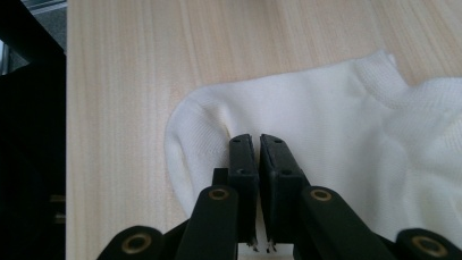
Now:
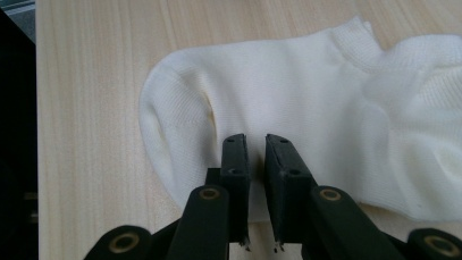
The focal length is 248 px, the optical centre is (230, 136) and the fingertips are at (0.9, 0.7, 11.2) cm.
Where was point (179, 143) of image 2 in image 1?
[200, 171]
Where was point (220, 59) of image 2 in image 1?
[241, 95]
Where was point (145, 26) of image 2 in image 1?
[169, 49]
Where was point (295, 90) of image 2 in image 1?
[315, 121]
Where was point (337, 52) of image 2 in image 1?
[360, 85]
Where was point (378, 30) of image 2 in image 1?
[403, 63]
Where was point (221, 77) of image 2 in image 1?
[242, 111]
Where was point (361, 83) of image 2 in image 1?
[383, 118]
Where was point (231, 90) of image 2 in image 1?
[250, 120]
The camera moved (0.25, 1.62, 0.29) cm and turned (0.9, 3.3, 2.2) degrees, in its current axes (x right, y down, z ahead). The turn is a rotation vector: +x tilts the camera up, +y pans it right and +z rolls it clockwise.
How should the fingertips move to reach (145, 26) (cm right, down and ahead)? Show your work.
Same point in image 1: (169, 49)
Lens distortion: small
Corrected for the turn = (169, 49) rotated by (-0.9, -3.3, -2.2) degrees = (151, 55)
Shift in y = 55 - 26 = 29 px
Pixels from centre = 55 - 136 = -81 px
Depth = (focal length × move down - pixels from centre × move ahead) / shift = (248 × 1.62 - (-81) × 0.29) / 29 = (401.76 - (-23.49)) / 29 = 425.25 / 29 = 14.7 cm
Right of the camera = (x - centre x) × depth / focal length = (145 - 230) × 14.7 / 248 = -5.0 cm
Down from the camera = (y - centre y) × depth / focal length = (26 - 136) × 14.7 / 248 = -6.5 cm
Offset = (right, down, depth) - fingertips = (-5.0, -6.5, 14.7) - (0.9, 0.7, 11.2) = (-5.9, -7.2, 3.5) cm
Between the fingers? no
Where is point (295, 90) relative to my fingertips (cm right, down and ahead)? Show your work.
Same point in image 1: (315, 121)
Lens distortion: small
Corrected for the turn = (315, 121) rotated by (-0.9, -3.3, -2.2) degrees = (299, 122)
Shift in y = 122 - 90 = 32 px
Pixels from centre = 122 - 136 = -14 px
Depth = (focal length × move down - pixels from centre × move ahead) / shift = (248 × 1.62 - (-14) × 0.29) / 32 = (401.76 - (-4.06)) / 32 = 405.82 / 32 = 12.7 cm
Right of the camera = (x - centre x) × depth / focal length = (295 - 230) × 12.7 / 248 = 3.3 cm
Down from the camera = (y - centre y) × depth / focal length = (90 - 136) × 12.7 / 248 = -2.4 cm
Offset = (right, down, depth) - fingertips = (3.3, -2.4, 12.7) - (0.9, 0.7, 11.2) = (2.4, -3.1, 1.5) cm
Between the fingers? no
